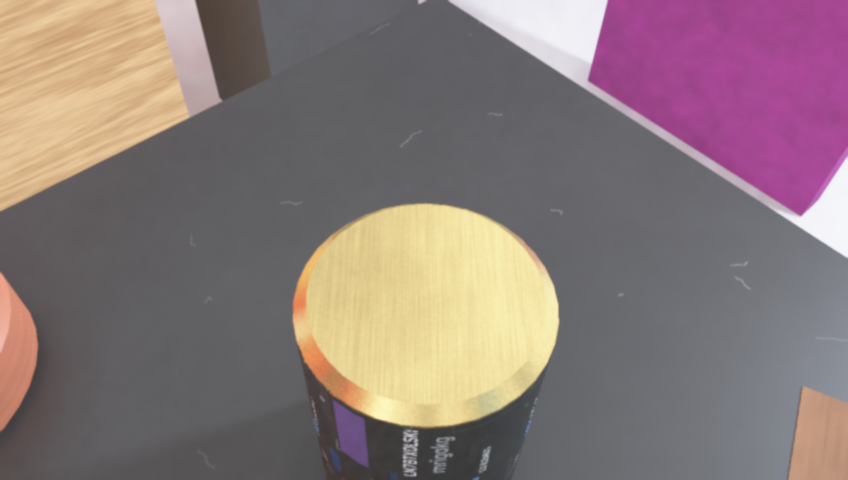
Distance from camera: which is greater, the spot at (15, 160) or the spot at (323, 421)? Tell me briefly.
The spot at (15, 160), by depth.
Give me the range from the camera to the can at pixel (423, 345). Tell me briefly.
The depth is 19.0 centimetres.
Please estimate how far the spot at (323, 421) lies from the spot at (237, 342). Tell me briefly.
11.7 centimetres
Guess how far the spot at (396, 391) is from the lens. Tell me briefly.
About 18.2 centimetres.
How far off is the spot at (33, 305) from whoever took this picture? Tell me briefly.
Estimated at 32.5 centimetres.
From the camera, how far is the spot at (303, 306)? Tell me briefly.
About 19.8 centimetres.
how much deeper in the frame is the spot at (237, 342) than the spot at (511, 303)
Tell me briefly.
Something like 11.6 centimetres.
